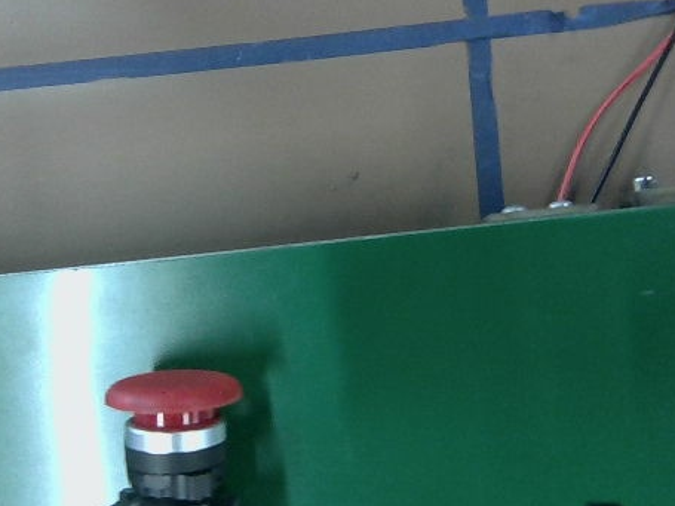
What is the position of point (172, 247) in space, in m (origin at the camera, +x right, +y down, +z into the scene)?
(-0.070, -0.003, 0.292)

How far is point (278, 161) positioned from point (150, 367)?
0.366 ft

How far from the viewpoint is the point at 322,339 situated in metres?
0.215

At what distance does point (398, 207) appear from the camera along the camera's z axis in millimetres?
288

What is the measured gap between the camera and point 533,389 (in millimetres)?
211

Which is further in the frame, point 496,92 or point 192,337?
point 496,92

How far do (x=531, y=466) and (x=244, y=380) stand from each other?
0.092 metres

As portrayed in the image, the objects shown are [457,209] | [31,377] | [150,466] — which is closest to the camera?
[150,466]

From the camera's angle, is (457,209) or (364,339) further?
(457,209)

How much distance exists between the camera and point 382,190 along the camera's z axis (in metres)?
0.289

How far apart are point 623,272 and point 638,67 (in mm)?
117

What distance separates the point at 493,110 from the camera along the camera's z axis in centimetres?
28.9

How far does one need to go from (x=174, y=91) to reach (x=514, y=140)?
145 millimetres

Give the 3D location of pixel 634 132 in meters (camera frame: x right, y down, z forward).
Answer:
(0.120, -0.049, 0.285)

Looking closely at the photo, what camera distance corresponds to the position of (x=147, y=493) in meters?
0.202

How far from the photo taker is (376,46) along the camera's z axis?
29.3 centimetres

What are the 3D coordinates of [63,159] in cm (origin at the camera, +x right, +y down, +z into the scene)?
(-11.9, -4.1, 29.8)

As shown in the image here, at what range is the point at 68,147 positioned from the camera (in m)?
0.298

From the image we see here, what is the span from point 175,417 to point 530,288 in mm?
114

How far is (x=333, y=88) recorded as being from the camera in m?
0.293

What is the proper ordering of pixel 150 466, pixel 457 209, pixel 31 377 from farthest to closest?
1. pixel 457 209
2. pixel 31 377
3. pixel 150 466

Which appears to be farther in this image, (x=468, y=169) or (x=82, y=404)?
(x=468, y=169)

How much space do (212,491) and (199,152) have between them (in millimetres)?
147
